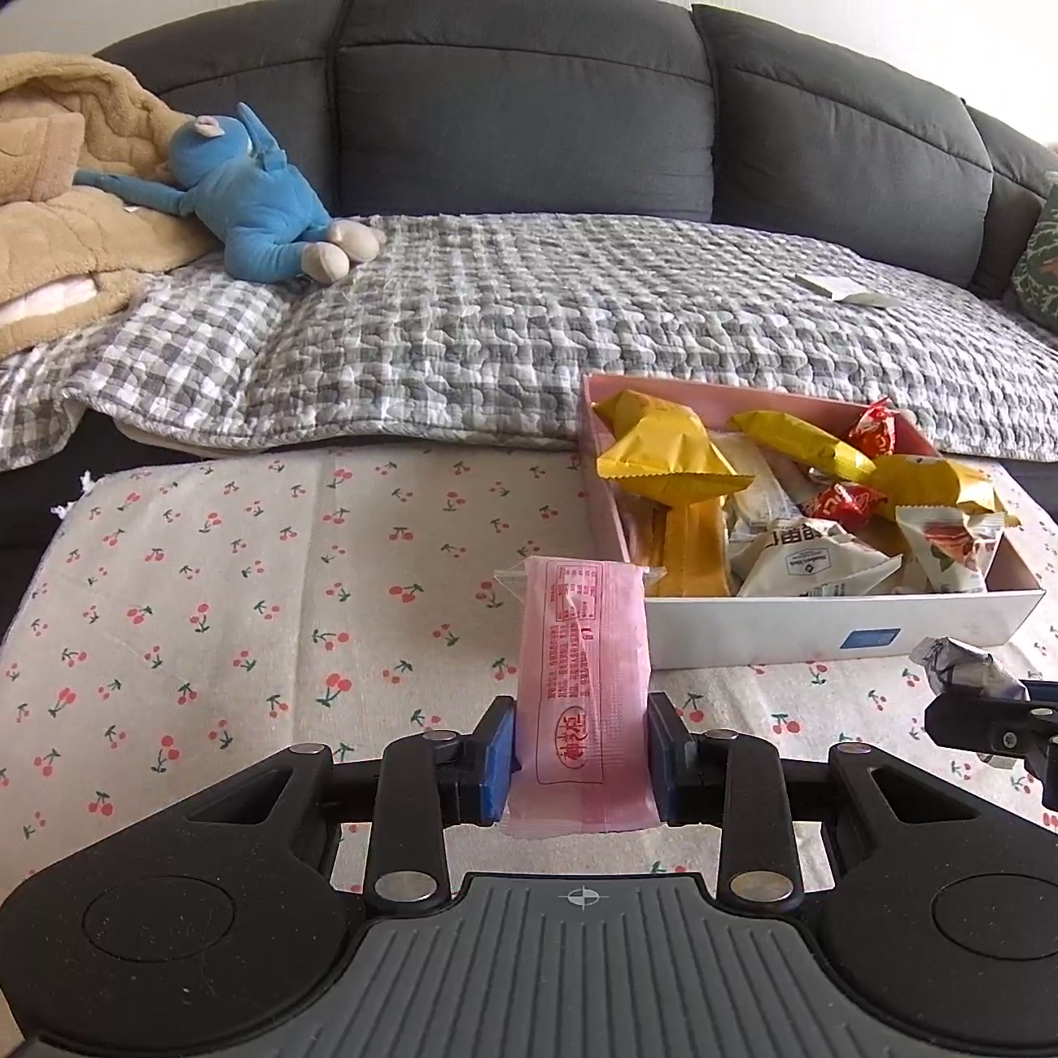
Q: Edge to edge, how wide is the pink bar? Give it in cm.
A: I'd put it at 2.9cm.
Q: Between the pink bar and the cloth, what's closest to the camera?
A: The pink bar is closest.
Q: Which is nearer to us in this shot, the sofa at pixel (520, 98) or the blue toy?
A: The blue toy is nearer the lens.
